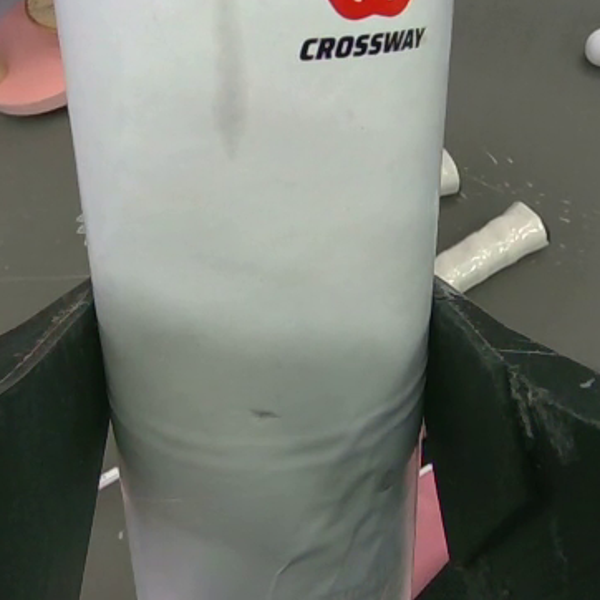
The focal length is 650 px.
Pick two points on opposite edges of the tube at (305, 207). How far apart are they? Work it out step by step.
Actual size ≈ 5.8 cm
Endpoints: (82, 207), (438, 207)
Apparent size = 438 − 82 = 356 px
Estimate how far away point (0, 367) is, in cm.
9.2
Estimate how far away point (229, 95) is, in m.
0.08
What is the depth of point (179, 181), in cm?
8.9
